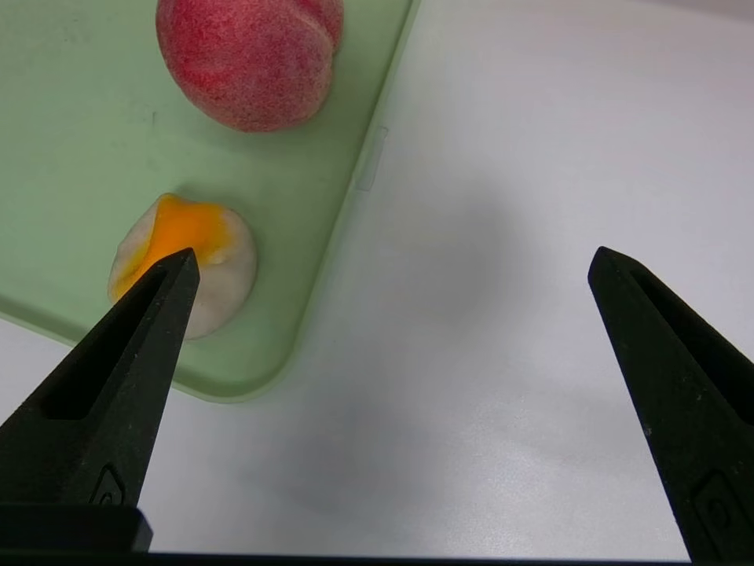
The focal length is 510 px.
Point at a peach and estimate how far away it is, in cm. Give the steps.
Pixel: (247, 48)
Opposite edges: (167, 66), (331, 66)
Span in pixels = 331 − 167 = 164 px
Actual span ≈ 6.2 cm
Depth = focal length × actual span ÷ span in pixels = 510 × 6.2 ÷ 164 = 19.3 cm
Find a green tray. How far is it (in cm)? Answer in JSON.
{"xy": [24, 128], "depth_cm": 25.7}
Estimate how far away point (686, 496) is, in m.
0.08
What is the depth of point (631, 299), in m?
0.10
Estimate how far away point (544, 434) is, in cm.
21.2
